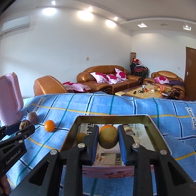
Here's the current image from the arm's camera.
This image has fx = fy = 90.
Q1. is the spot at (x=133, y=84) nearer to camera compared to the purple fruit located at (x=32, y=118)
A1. Nope.

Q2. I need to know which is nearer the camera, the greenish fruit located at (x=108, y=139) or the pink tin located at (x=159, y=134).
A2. greenish fruit

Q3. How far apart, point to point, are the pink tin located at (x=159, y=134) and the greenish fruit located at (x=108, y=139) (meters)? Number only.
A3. 0.13

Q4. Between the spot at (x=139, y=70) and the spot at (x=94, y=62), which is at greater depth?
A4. spot at (x=139, y=70)

